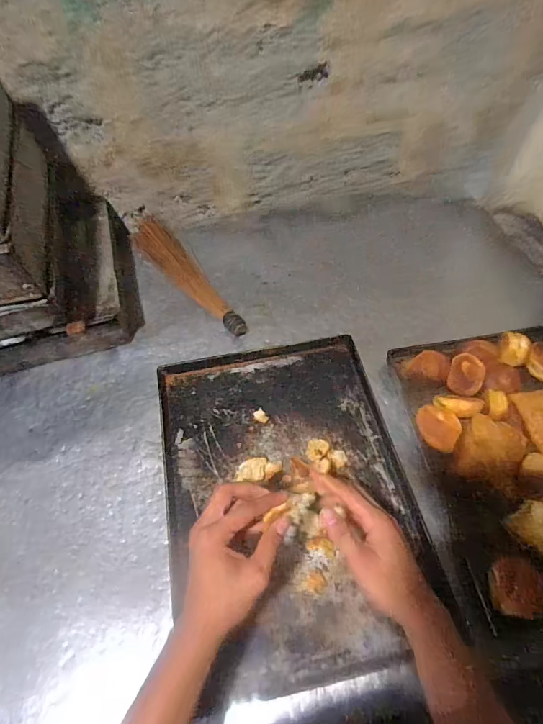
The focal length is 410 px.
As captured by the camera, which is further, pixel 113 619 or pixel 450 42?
pixel 450 42

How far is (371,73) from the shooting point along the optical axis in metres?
0.762

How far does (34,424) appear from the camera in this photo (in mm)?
679

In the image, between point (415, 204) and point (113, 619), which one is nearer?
point (113, 619)

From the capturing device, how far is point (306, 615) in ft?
1.698

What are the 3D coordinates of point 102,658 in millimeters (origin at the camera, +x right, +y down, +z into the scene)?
(-209, 368, 506)

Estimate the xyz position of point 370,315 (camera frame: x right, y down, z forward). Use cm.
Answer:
(18.8, -8.8, 77.7)

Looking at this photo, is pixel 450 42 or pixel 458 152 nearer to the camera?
pixel 450 42

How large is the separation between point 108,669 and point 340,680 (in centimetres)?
28.2

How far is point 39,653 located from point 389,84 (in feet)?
3.559

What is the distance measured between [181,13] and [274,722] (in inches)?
37.46

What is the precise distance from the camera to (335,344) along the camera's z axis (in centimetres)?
72.2

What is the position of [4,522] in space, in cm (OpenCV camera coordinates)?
(-39.9, 24.0, 61.1)

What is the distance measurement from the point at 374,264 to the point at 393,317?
0.424 feet

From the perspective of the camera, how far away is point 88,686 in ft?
1.608

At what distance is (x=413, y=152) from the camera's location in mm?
955

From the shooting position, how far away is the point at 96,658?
506 millimetres

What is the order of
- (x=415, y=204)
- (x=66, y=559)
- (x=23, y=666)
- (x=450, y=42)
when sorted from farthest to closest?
(x=415, y=204) → (x=450, y=42) → (x=66, y=559) → (x=23, y=666)

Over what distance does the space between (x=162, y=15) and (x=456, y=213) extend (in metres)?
0.672

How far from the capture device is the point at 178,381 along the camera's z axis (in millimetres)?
695

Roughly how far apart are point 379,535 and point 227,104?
0.756 m

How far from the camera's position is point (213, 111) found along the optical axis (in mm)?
750

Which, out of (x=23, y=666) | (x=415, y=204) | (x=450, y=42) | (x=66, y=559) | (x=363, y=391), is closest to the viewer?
(x=23, y=666)
